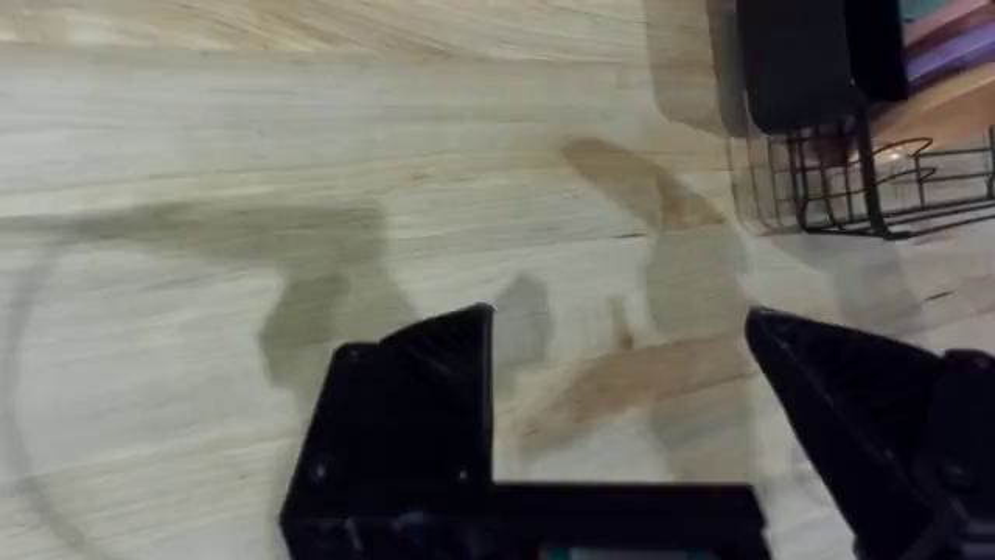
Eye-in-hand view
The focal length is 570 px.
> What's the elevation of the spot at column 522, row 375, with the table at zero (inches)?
0.0 inches
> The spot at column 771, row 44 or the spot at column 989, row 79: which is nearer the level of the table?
the spot at column 771, row 44
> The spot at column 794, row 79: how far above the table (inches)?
3.3 inches
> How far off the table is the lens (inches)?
14.7 inches
